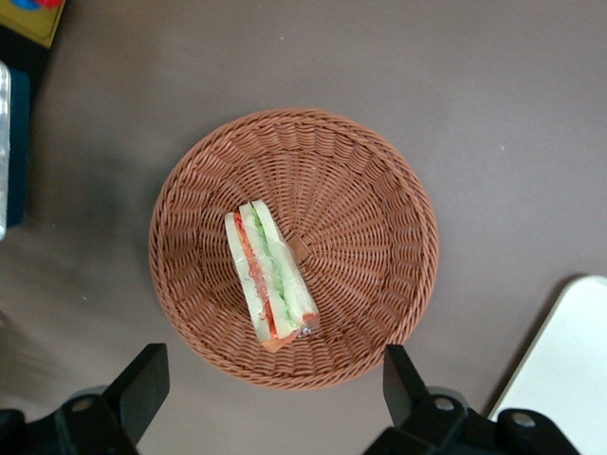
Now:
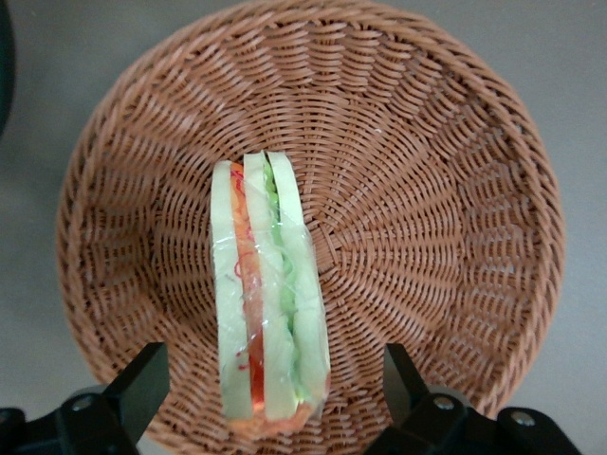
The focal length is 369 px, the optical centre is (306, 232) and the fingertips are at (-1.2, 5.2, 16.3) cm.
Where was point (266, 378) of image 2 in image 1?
[275, 321]
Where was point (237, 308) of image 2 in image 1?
[254, 293]
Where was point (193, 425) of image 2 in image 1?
[235, 356]
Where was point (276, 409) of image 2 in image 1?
[282, 334]
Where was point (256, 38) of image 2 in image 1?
[249, 134]
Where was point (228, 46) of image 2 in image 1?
[231, 142]
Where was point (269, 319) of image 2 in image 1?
[270, 294]
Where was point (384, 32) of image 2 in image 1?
[317, 125]
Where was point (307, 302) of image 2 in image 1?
[288, 281]
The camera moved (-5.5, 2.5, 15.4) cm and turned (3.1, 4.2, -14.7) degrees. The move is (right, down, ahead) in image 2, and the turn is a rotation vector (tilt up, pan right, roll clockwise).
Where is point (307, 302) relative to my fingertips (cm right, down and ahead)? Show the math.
In image 1: (288, 281)
Lens distortion: small
Corrected for the turn = (288, 281) rotated by (-3.1, -4.2, 14.7) degrees = (246, 292)
Disparity in x = 246 − 307 = -61 px
Pixels from centre = 246 − 306 = -60 px
Depth = (focal length × move right − pixels from centre × move ahead) ÷ disparity = (369 × (-5.5) − (-60) × 15.4) ÷ (-61) = (-2029.5 − (-924)) ÷ (-61) = -1105.5 ÷ (-61) = 18.1 cm
Right of the camera = (x − centre x) × depth ÷ focal length = (307 − 306) × 18.1 ÷ 369 = 0.0 cm
Down from the camera = (y − centre y) × depth ÷ focal length = (302 − 232) × 18.1 ÷ 369 = 3.4 cm
From the fingertips = (right, down, depth) − fingertips = (0.0, 3.4, 18.1) − (-1.2, 5.2, 16.3) = (1.2, -1.8, 1.8) cm
Between the fingers? no
